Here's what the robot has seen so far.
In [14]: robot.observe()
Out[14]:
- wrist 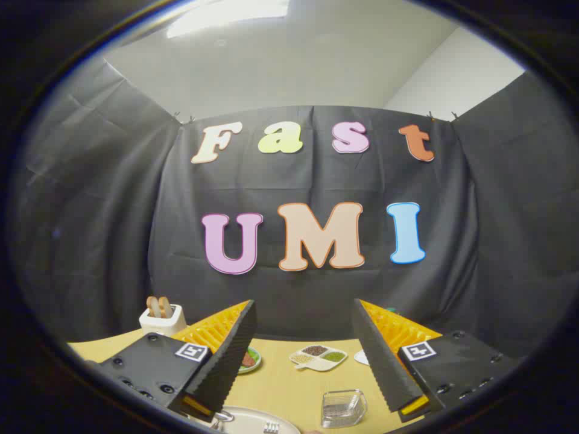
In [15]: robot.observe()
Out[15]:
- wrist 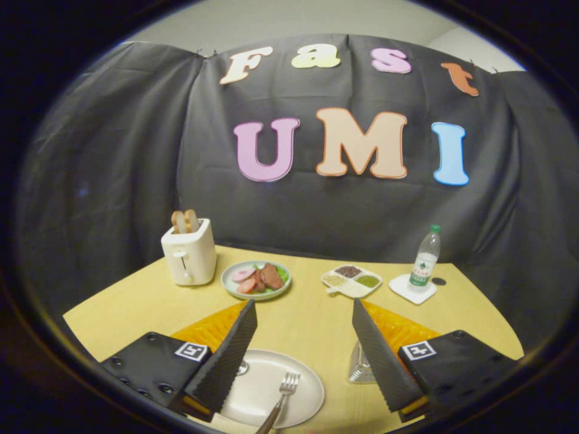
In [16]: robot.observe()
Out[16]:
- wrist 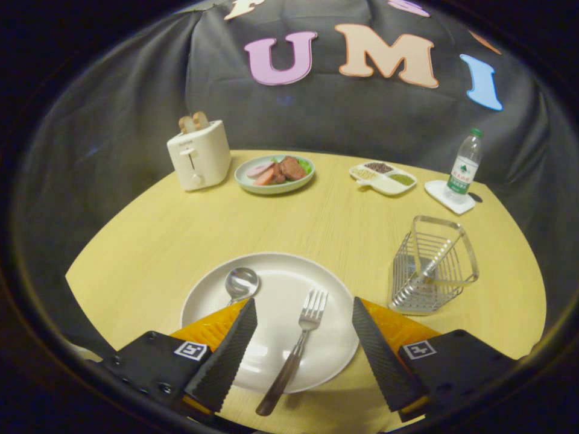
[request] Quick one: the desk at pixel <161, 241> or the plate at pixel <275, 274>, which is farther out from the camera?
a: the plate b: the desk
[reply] b
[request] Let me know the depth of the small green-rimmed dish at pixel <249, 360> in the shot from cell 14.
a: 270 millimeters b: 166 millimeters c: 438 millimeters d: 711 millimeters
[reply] c
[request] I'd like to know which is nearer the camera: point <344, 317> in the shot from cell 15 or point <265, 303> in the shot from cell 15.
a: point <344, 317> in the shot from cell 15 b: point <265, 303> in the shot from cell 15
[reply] a
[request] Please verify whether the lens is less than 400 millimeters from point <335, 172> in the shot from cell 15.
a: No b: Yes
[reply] a
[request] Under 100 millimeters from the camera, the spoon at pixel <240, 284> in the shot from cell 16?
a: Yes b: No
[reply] b
